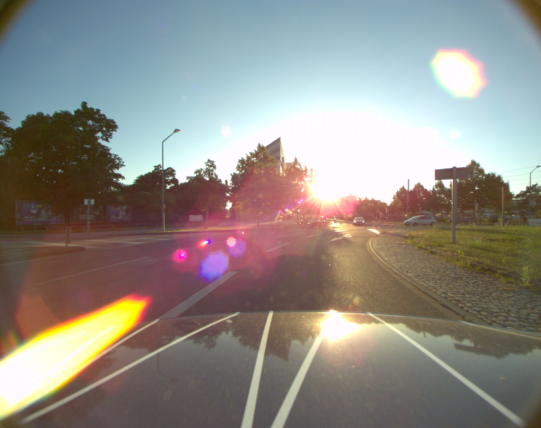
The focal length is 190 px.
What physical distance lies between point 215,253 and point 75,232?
2123cm

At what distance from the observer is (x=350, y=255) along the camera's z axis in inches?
302

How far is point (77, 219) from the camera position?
24.6 metres

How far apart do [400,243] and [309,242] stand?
4.74 meters

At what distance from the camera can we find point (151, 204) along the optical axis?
3491cm

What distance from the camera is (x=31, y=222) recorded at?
2062 centimetres

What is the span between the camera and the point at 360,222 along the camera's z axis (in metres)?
34.0

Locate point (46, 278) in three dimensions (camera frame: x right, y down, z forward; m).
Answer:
(-6.44, 1.79, 5.43)

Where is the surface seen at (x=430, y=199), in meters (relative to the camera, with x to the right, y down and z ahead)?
(49.58, -5.27, 59.36)

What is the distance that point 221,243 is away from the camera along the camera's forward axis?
12.3 m

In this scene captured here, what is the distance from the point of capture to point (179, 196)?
156 feet

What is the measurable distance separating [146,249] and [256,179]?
20.0 metres

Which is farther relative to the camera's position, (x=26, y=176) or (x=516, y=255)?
(x=26, y=176)

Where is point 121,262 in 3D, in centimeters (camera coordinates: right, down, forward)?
(-571, 177, 725)

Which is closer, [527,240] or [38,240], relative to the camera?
[527,240]

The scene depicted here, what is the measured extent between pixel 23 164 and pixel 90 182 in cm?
784

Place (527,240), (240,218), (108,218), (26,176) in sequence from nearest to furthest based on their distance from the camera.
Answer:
(527,240), (26,176), (108,218), (240,218)

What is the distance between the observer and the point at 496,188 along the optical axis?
137 ft

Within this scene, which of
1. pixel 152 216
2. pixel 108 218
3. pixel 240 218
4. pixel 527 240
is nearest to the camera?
pixel 527 240

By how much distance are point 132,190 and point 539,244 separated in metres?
49.7

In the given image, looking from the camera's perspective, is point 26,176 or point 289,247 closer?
point 289,247

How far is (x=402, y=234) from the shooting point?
14.5 meters

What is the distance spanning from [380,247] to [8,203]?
34334mm
